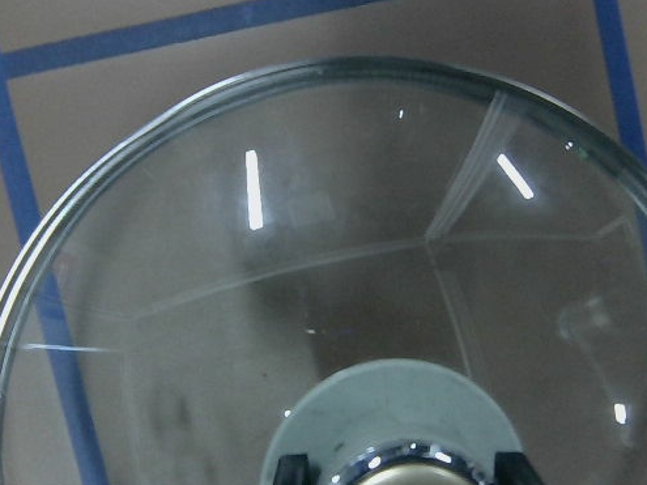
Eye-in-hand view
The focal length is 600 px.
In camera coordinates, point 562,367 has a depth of 0.238 metres.
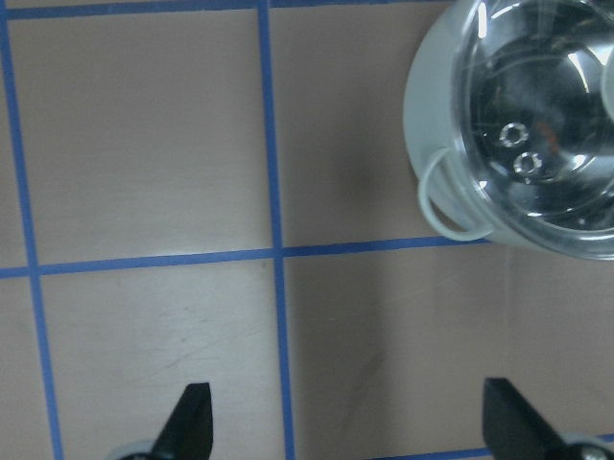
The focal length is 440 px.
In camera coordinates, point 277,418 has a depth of 0.466 metres.
